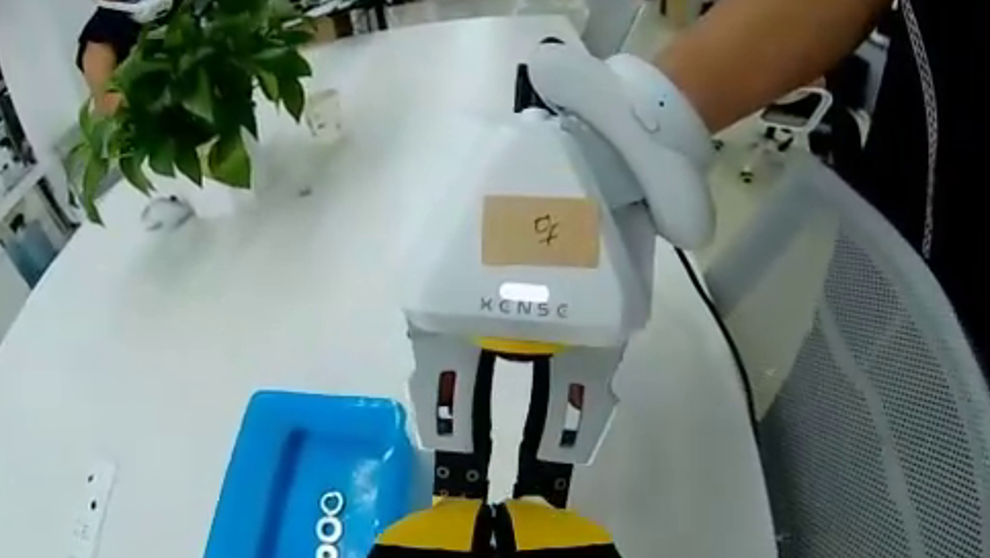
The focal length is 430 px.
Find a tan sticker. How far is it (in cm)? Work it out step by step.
Position in the image: (525, 230)
Edges: (482, 230), (597, 233)
Size in the image = sqrt((597 - 482)^2 + (233 - 230)^2) = 115 px
Physical size ≈ 2.5 cm
Distance from the camera = focal length * physical size / size in the image = 430 * 2.5 / 115 = 9.3 cm
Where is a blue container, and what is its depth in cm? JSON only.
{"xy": [310, 456], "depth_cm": 29.8}
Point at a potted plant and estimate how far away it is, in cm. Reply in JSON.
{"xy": [210, 31], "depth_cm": 37.6}
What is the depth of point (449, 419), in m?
0.17
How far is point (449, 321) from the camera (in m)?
0.10
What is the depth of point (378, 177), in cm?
56.3
